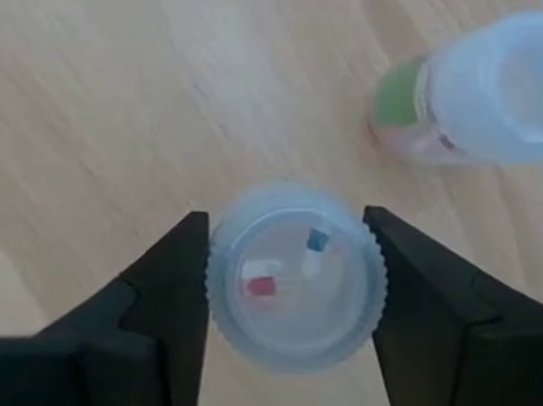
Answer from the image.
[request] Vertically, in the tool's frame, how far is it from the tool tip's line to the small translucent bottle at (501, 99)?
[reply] up: 2.8 cm
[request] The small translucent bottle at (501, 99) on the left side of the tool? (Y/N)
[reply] N
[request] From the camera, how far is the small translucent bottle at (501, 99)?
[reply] 10.3 cm
